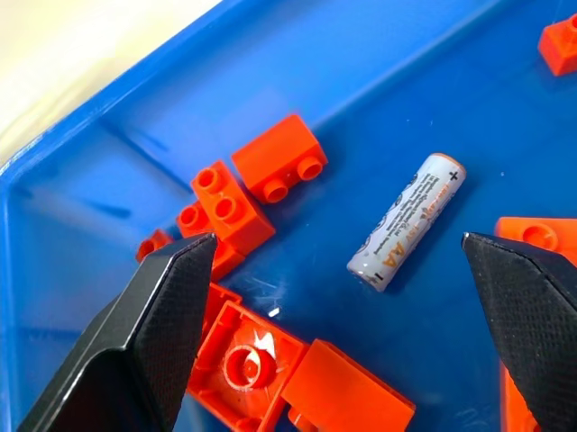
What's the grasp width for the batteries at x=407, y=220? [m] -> 0.015 metres
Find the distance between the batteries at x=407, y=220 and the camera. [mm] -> 128 millimetres
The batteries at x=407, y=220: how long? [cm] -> 5.6 centimetres
